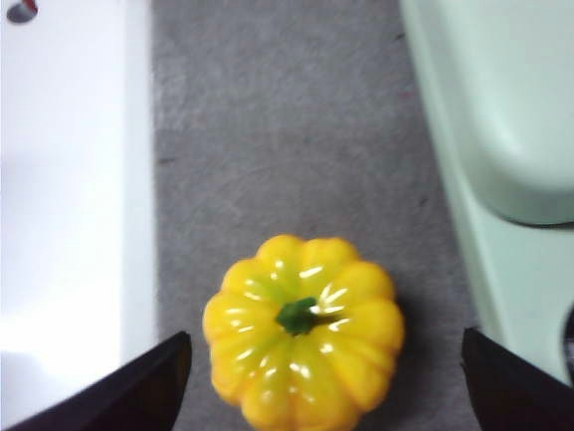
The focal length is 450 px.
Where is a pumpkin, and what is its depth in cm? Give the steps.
Location: (303, 333)
Opposite edges: (231, 267), (378, 404)
Size in pixels = sqrt((378 - 231)^2 + (404 - 267)^2) = 201 px
Physical size ≈ 7.6 cm
Depth = focal length * physical size / size in pixels = 450 * 7.6 / 201 = 17.0 cm
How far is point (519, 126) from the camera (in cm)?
14.9
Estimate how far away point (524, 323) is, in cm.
15.7
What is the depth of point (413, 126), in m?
0.250
